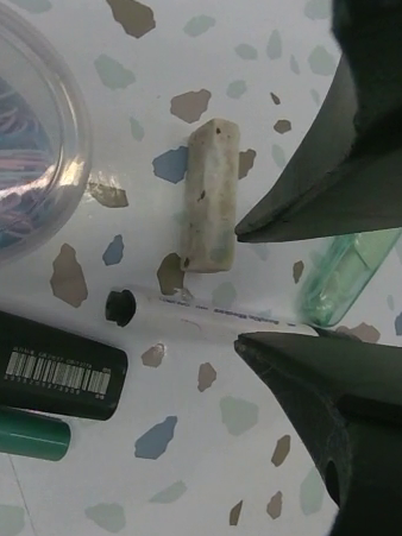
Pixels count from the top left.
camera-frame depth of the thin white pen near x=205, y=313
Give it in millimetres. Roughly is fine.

175 mm.

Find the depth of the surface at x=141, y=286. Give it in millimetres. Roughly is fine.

170 mm.

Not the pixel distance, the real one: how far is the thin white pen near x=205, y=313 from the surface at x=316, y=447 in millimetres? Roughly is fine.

97 mm.

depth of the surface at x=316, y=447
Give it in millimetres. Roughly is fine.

81 mm.

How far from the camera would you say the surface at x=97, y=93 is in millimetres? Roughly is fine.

166 mm.

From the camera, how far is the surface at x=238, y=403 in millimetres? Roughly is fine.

188 mm.

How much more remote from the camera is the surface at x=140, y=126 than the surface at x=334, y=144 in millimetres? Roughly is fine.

103 mm.

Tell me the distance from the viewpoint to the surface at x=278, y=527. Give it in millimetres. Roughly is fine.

194 mm.

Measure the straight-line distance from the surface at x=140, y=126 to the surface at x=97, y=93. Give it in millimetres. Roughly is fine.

19 mm.

